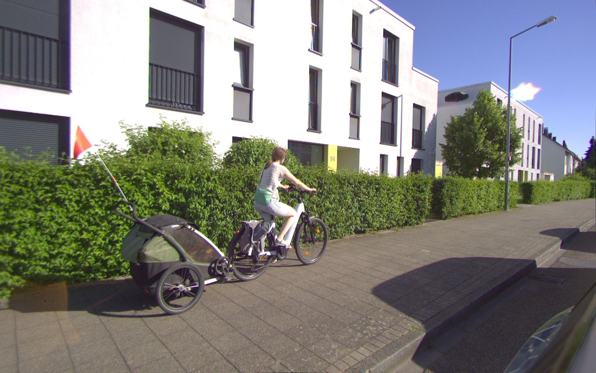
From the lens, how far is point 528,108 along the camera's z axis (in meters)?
31.6

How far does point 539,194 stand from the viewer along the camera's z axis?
20.2 meters

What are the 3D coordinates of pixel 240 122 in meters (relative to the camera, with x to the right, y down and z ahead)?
(-1.64, -1.77, 9.41)

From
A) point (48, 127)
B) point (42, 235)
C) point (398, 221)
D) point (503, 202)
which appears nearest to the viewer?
point (42, 235)

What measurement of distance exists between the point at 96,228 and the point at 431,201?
34.4ft

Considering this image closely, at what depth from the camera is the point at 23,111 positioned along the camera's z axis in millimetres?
6239

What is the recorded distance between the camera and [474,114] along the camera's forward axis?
17170mm

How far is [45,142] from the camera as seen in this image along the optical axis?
21.4 feet

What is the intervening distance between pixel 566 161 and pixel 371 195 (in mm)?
57686

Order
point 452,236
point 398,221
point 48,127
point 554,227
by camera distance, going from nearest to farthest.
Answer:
point 48,127 → point 452,236 → point 398,221 → point 554,227

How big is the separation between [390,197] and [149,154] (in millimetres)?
6111

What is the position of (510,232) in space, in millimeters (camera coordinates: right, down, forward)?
(5990, 1309, 8539)

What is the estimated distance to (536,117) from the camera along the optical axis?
1354 inches

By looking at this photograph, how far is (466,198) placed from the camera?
12.1m

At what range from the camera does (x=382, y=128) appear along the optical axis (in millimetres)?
14776

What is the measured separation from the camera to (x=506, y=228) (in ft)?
30.1

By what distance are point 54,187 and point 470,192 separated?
13135mm

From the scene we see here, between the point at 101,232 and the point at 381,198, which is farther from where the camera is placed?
the point at 381,198

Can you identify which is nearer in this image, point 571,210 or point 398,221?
point 398,221

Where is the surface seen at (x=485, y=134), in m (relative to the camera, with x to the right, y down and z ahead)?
(9.88, -2.40, 15.87)

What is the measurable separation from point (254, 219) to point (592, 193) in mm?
36922

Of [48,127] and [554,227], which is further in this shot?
[554,227]

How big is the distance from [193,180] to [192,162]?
961 mm
